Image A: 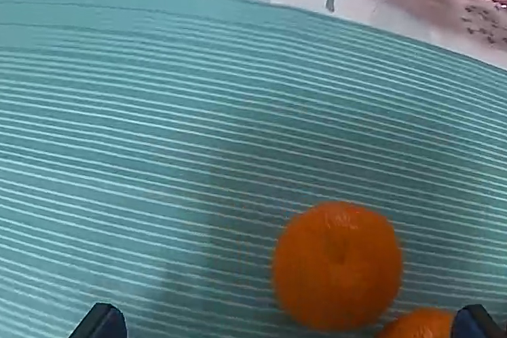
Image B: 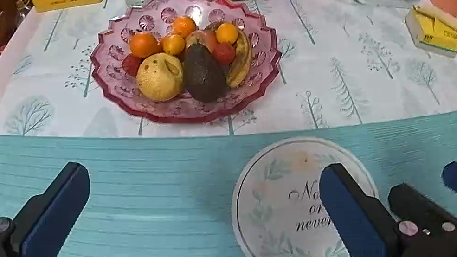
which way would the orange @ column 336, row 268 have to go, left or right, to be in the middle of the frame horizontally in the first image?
Left.
